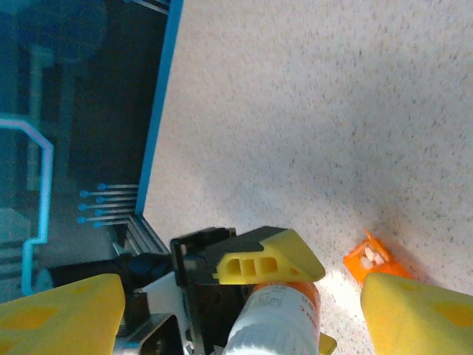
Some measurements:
- left or right: gripper position relative to the white bottle in the image?
- Left.
- Say the robot moves its gripper 1.9 in forward in the direction it's pointing. Would the fingertips end up short of where they'd be level with the white bottle?
- No.
